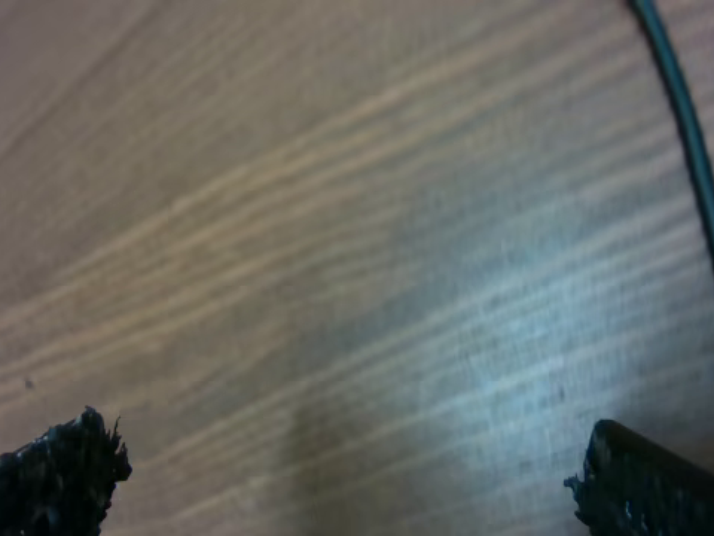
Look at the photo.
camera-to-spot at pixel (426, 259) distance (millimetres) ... 140
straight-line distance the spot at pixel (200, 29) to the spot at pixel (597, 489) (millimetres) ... 227
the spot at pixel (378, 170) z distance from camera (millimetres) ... 155
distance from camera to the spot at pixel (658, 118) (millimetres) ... 122
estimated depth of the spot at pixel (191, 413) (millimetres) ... 163
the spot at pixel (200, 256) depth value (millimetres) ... 180
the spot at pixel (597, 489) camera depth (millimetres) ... 92
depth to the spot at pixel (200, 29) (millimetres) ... 216
